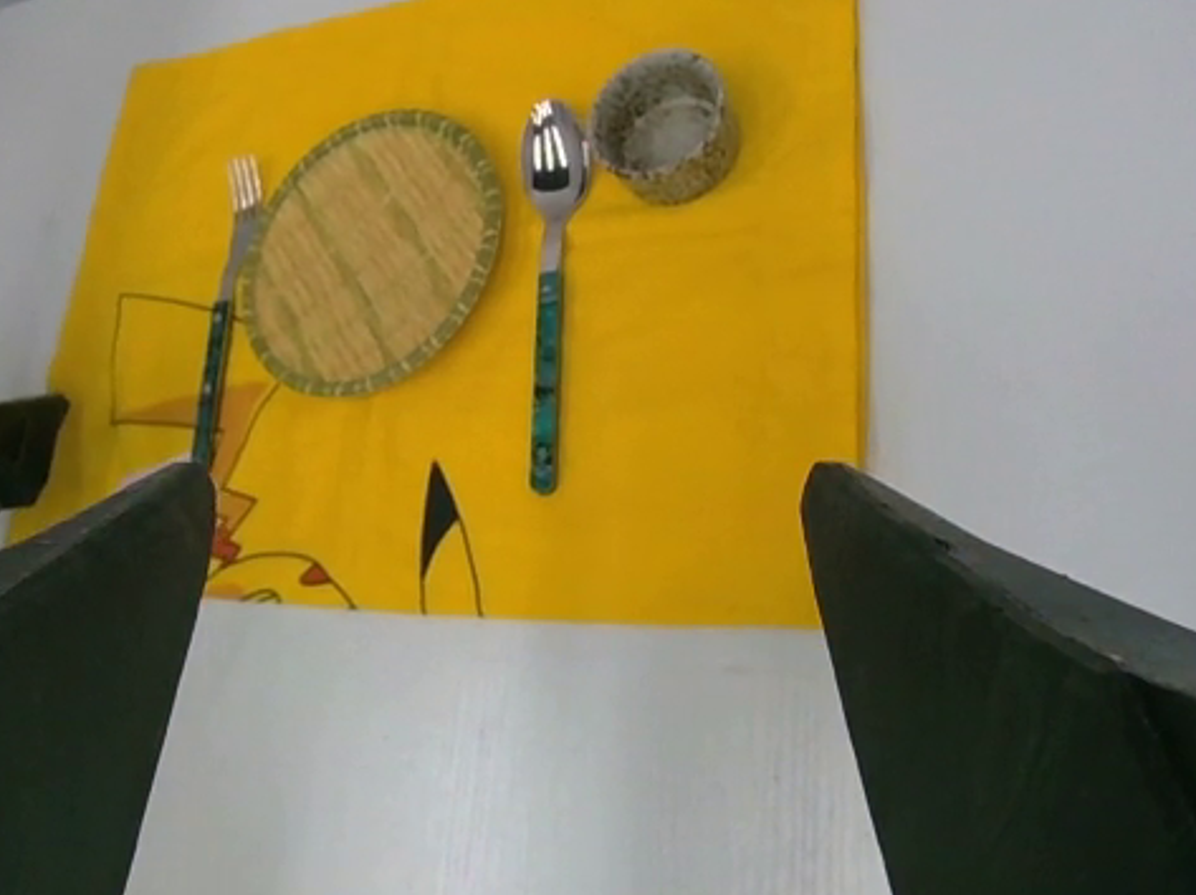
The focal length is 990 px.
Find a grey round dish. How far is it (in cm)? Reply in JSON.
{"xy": [663, 127], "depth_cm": 51.5}
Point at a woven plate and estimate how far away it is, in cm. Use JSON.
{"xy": [375, 246], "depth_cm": 58.2}
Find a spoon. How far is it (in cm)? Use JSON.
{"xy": [557, 158], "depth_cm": 52.6}
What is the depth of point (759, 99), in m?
0.498
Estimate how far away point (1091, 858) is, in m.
0.075
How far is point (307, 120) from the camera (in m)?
0.651
